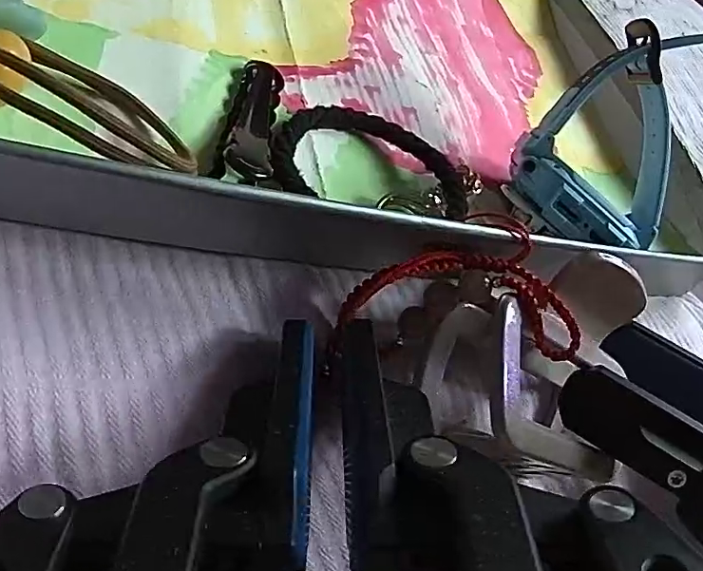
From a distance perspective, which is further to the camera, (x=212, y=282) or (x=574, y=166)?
(x=574, y=166)

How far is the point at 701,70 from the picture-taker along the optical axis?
352mm

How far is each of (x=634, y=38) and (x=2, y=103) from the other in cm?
18.6

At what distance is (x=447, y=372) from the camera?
0.403 feet

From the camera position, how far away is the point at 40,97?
11.6cm

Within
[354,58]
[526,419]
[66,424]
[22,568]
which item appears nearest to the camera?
[22,568]

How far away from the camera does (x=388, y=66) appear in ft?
0.651

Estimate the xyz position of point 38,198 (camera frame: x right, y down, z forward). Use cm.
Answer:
(-5.6, -1.4, 9.3)

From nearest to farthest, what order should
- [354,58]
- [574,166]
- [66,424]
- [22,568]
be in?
[22,568] < [66,424] < [354,58] < [574,166]

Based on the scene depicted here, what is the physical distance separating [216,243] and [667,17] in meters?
0.428

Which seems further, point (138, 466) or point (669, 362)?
point (669, 362)

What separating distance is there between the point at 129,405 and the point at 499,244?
0.083m

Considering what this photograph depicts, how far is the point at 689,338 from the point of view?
0.663ft

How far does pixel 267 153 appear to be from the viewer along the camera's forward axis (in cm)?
14.3

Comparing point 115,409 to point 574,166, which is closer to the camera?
point 115,409

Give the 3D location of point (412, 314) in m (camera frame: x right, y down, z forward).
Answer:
(0.014, 0.007, 0.133)

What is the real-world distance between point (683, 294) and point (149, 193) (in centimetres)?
21.7

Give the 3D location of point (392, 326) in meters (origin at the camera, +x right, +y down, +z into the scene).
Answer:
(0.010, 0.010, 0.135)

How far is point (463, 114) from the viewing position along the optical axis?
20.8 cm

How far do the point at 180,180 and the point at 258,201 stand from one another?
15 millimetres

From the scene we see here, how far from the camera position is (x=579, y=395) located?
12.0 centimetres

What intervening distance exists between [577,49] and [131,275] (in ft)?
0.927

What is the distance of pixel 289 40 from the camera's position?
179 millimetres
